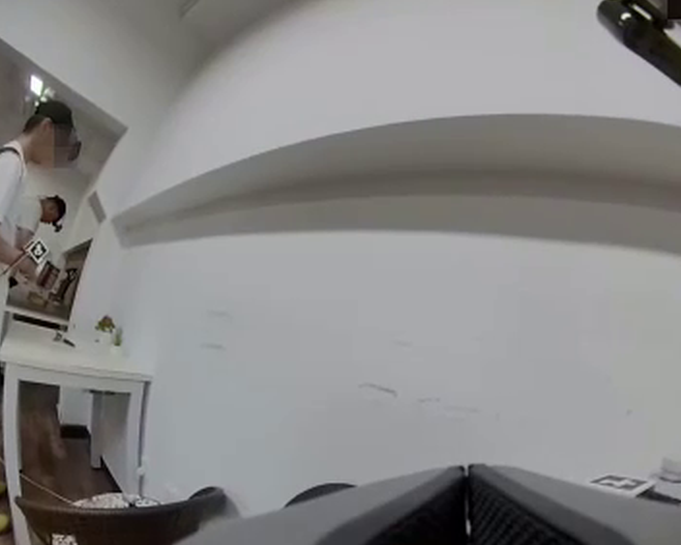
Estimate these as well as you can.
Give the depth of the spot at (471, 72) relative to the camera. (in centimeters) Roughly 50.9 centimeters
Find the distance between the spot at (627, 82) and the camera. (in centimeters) Roughly 31.1 centimeters
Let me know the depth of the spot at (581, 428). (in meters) Roughly 0.303 meters
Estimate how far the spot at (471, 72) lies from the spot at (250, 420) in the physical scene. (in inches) Roughly 37.0 inches
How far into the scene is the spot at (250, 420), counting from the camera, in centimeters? Roughly 72.3 centimeters
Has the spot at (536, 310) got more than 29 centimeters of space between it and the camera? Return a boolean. True
